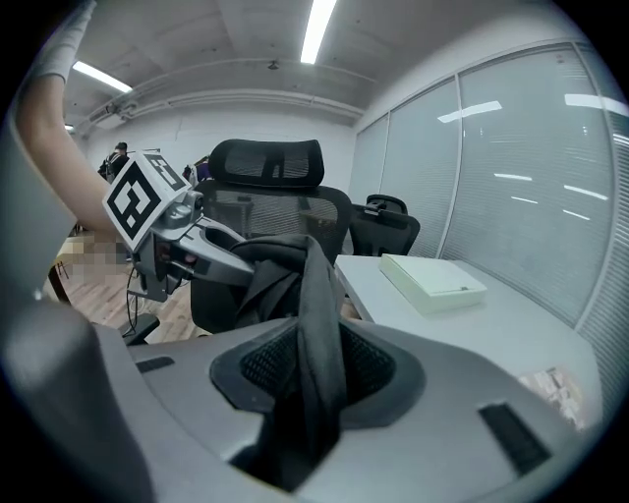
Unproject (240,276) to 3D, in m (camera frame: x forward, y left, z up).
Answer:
(0.148, 0.083, -0.030)

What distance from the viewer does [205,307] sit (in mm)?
342

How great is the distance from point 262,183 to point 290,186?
82 millimetres

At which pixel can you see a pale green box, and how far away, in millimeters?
(432, 279), 343 millimeters

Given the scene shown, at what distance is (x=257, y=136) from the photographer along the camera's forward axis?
234.0 cm

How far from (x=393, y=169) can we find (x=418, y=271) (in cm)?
167.5

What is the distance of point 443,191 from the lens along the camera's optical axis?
3.089ft

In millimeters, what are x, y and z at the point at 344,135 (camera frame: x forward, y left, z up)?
(2572, -545, 2304)

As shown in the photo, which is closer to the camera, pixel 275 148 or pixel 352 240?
pixel 275 148

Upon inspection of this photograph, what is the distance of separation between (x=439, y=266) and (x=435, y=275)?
114mm

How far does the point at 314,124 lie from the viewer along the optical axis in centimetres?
244.0

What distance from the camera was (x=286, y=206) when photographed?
38.9 cm

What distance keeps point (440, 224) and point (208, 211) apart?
1446 millimetres

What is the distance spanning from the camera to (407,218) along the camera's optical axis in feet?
2.320

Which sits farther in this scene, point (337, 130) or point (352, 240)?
point (337, 130)

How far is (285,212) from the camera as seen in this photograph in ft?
1.279

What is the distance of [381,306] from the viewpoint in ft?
1.042
